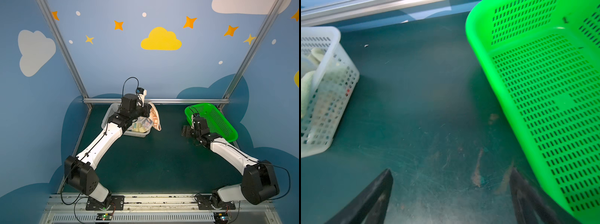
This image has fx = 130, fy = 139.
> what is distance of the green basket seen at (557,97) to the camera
I'd say 22.8 cm.
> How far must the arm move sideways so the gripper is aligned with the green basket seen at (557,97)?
I'd say 20.4 cm to the right.
